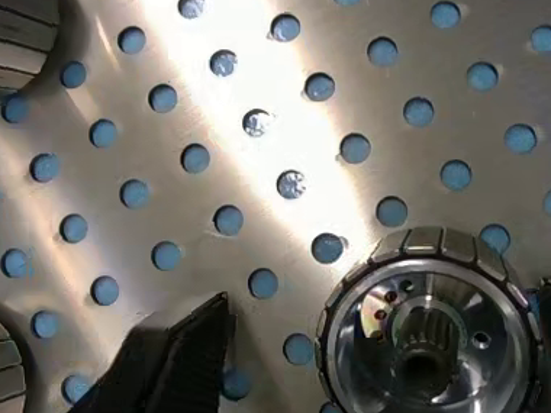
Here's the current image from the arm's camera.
Prompt: Work out how far the upright metal roller at <429, 352> is from the camera's viewpoint.
A. 4 cm
B. 6 cm
C. 3 cm
D. 9 cm
Response: D. 9 cm

Prompt: How far from the camera would you say point <456, 78> is?
A. 11 cm
B. 24 cm
Response: A. 11 cm

Prompt: Which is closer: point <527, 336>, point <305, 142>?
A. point <305, 142>
B. point <527, 336>
Response: B. point <527, 336>

